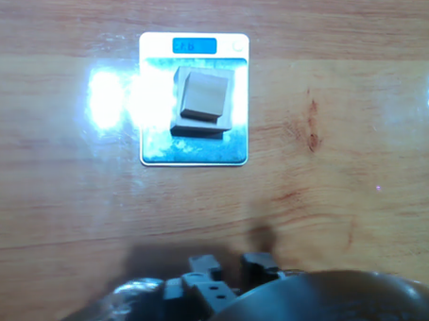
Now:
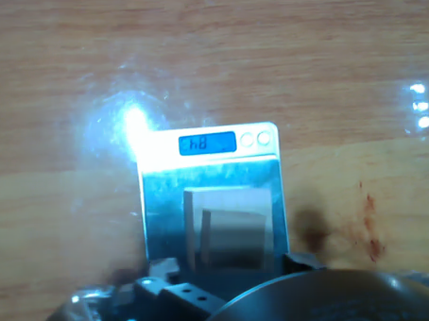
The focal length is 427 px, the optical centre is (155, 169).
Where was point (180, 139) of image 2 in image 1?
[174, 40]
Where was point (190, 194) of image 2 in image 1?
[178, 68]
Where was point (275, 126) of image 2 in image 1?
[247, 39]
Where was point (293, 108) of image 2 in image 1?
[263, 27]
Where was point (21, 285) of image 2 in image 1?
[42, 140]
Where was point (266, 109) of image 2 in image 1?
[242, 25]
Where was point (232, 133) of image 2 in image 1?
[214, 39]
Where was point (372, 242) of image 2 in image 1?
[312, 135]
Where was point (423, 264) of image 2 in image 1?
[348, 157]
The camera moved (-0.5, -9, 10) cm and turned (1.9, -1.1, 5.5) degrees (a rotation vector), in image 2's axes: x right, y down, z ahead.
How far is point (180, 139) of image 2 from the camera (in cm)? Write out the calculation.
In image 1: (174, 40)
Lens distortion: small
With the camera's turn undone = (174, 40) rotated by (-1.9, 1.1, -5.5) degrees = (170, 54)
Parallax in y = 54 - 139 = -85 px
Pixels from centre = 54 - 169 = -115 px
Depth = (focal length * move down - pixels from centre * move ahead) / parallax = (427 * (-9) - (-115) * 10) / (-85) = (-3843 - (-1150)) / (-85) = -2693 / (-85) = 31.7 cm
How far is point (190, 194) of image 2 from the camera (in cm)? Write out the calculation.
In image 1: (178, 68)
Lens distortion: small
With the camera's turn undone = (178, 68) rotated by (-1.9, 1.1, -5.5) degrees = (177, 81)
Parallax in y = 81 - 194 = -113 px
Pixels from centre = 81 - 169 = -88 px
Depth = (focal length * move down - pixels from centre * move ahead) / parallax = (427 * (-9) - (-88) * 10) / (-113) = (-3843 - (-880)) / (-113) = -2963 / (-113) = 26.2 cm
